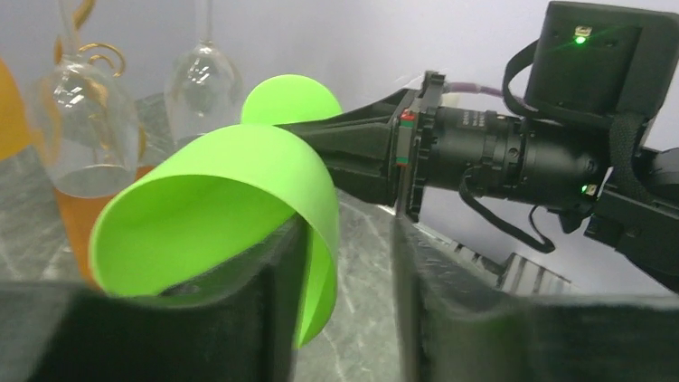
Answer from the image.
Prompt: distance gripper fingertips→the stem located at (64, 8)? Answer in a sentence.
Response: The separation between the fingertips and the stem located at (64, 8) measures 9.8 inches.

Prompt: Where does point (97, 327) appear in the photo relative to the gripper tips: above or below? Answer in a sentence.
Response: Point (97, 327) appears below the gripper tips in the photo.

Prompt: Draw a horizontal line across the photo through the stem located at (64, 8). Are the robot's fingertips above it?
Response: No.

